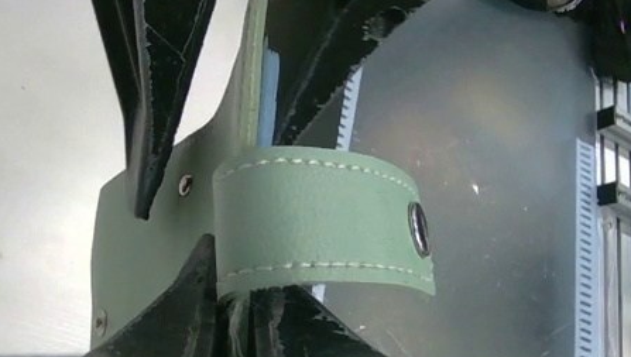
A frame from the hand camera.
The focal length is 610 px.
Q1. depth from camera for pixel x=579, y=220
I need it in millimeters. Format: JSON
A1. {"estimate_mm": 788}

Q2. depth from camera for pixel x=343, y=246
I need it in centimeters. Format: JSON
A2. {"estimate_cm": 9.4}

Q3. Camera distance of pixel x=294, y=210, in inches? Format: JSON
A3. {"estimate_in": 3.7}

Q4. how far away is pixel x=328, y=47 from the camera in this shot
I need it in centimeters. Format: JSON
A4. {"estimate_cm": 14.7}

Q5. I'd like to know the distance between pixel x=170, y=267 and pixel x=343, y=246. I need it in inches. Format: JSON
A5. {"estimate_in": 2.5}

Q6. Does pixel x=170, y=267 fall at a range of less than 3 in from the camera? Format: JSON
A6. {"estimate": false}

